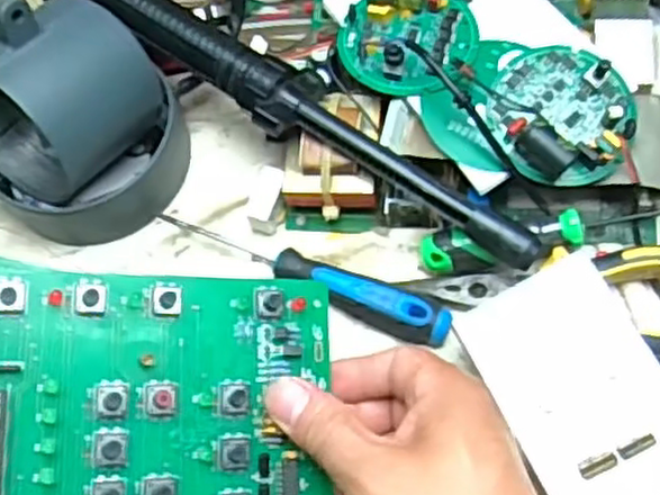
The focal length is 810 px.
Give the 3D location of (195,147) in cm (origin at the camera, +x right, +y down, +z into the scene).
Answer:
(-7.6, -5.6, 46.0)

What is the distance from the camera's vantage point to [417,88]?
40.5cm

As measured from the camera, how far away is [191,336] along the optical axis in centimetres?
33.6

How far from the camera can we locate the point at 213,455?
1.081ft

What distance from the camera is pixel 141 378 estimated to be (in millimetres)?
324

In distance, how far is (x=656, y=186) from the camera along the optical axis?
38.7 cm

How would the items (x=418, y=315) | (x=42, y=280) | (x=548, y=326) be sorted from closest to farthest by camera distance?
(x=42, y=280) < (x=548, y=326) < (x=418, y=315)

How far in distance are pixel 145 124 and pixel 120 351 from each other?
14.6 cm

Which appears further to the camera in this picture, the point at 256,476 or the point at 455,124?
the point at 455,124

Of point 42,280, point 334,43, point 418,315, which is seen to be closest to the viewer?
point 42,280

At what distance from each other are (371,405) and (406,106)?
151 mm

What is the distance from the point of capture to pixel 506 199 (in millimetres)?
421

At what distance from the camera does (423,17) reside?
420 mm

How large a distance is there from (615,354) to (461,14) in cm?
19.1

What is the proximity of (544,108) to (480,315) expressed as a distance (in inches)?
4.28

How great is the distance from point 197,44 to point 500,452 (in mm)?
247

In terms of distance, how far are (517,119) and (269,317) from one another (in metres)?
0.15

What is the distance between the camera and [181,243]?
43.7cm

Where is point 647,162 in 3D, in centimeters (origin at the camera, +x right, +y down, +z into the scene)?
(15.2, -4.1, 38.7)

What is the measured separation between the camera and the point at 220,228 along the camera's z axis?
1.428 feet

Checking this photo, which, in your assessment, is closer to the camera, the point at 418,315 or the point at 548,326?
the point at 548,326

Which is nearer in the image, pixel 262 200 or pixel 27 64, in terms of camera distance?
pixel 27 64

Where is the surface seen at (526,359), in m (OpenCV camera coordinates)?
(0.085, 0.048, 0.350)
